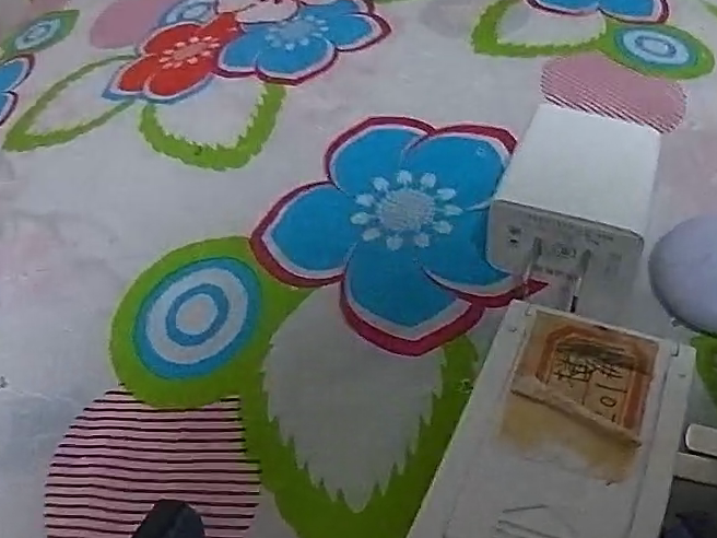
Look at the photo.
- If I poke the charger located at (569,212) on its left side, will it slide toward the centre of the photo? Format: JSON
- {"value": "no"}
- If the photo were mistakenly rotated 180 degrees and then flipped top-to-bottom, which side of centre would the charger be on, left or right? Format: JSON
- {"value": "left"}
